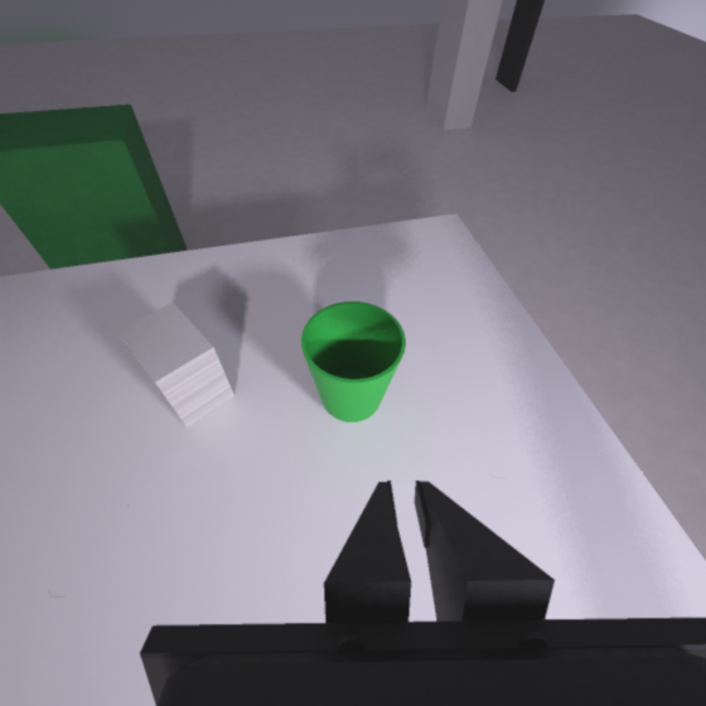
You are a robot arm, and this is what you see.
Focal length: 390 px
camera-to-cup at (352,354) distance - 38.2cm
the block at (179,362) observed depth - 30.8cm
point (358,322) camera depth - 35.2cm
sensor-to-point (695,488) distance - 112.1cm
